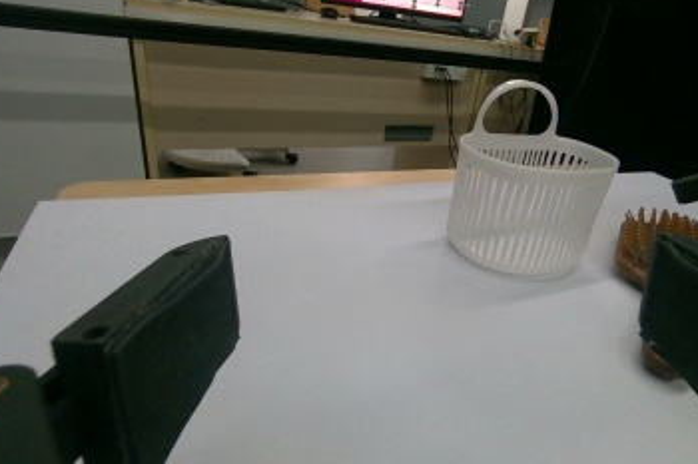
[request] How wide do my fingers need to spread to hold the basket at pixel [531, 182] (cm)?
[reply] About 11.8 cm, judging by the image.
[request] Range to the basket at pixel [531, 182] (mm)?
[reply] The depth is 306 mm.
